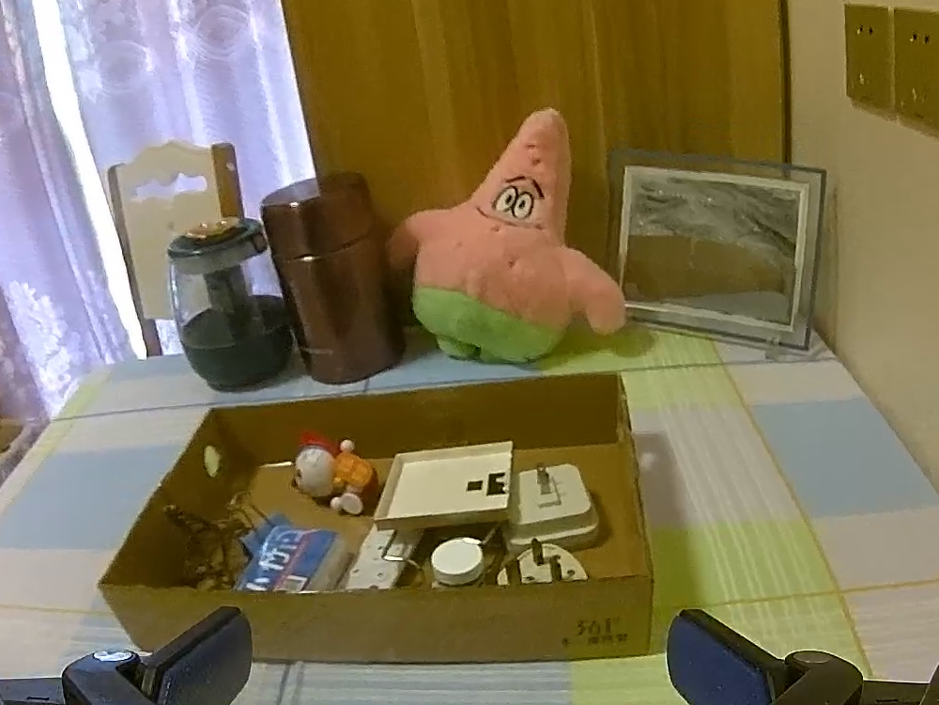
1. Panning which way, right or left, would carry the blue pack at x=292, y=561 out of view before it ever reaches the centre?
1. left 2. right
2
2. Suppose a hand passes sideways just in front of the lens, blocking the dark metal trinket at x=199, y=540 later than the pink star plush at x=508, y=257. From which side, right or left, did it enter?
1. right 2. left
1
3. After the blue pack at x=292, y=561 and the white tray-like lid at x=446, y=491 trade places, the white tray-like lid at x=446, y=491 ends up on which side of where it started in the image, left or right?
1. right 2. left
2
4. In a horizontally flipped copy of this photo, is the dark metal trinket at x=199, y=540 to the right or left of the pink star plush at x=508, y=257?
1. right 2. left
1
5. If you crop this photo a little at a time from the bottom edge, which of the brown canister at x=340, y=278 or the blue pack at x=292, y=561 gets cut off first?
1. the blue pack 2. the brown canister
1
